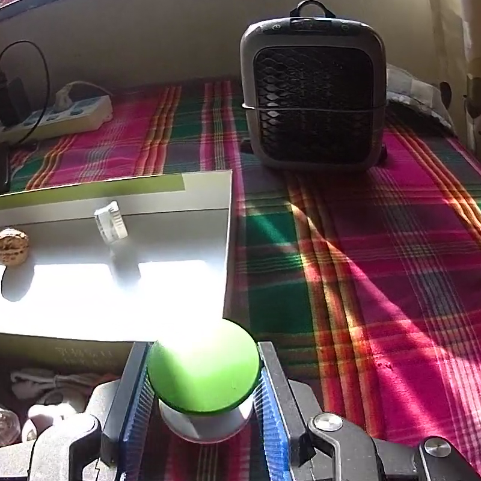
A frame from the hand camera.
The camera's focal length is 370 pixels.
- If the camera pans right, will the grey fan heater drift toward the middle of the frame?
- Yes.
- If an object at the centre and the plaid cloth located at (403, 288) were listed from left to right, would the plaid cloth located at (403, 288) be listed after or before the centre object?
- After.
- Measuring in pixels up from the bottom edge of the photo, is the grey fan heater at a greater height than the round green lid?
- Yes.
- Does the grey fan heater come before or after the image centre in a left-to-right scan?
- After.
